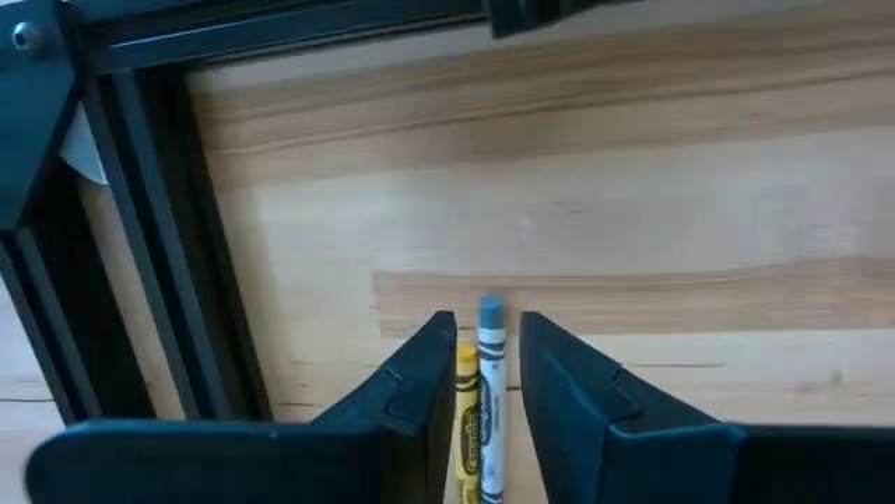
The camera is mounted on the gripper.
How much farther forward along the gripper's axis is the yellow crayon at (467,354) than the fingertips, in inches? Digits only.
1.3
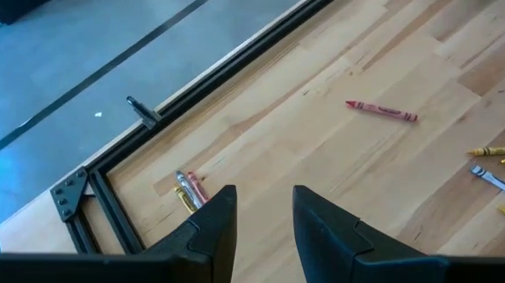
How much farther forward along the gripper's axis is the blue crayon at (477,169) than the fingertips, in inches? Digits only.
8.2
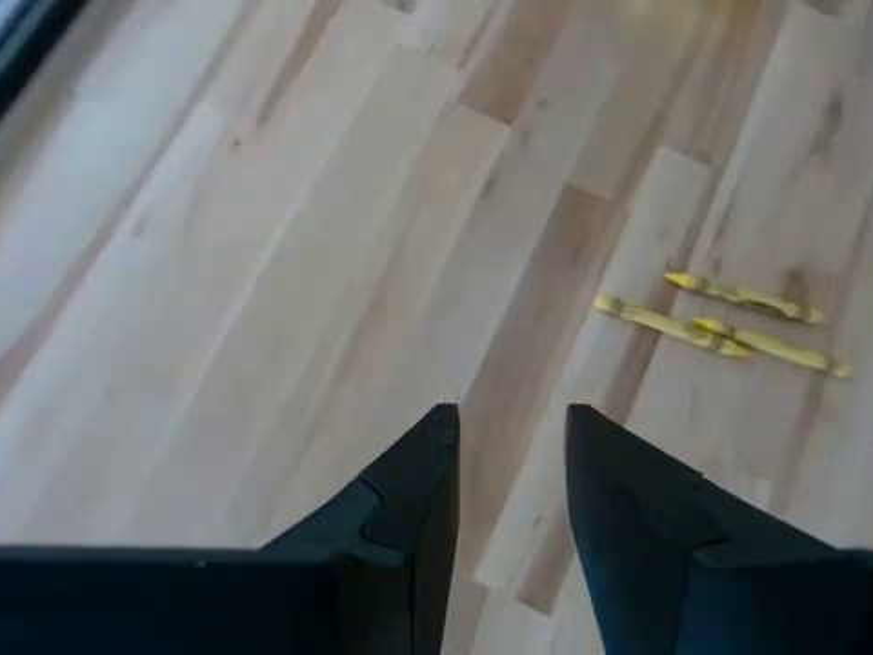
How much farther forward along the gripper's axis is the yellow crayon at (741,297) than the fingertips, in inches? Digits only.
9.3
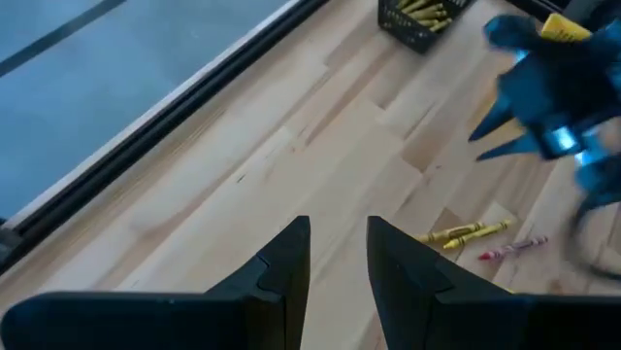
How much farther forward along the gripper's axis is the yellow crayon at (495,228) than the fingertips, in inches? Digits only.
9.2
